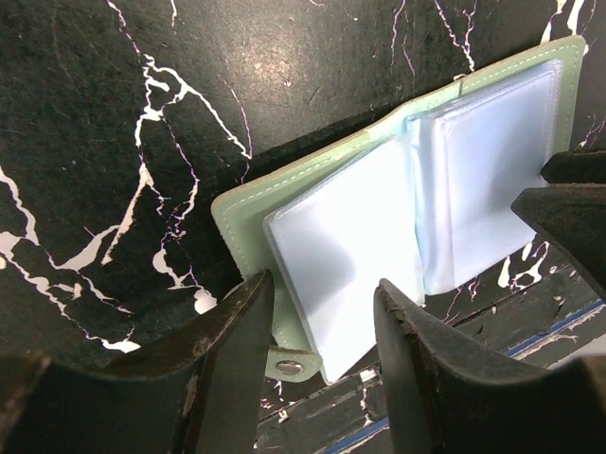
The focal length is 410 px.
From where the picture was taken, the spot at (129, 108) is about 0.114 metres away.
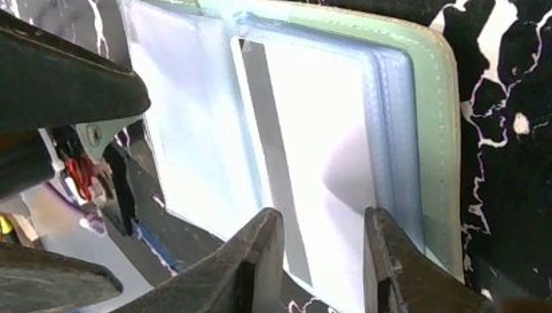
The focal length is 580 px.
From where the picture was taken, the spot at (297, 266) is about 0.197 metres away.
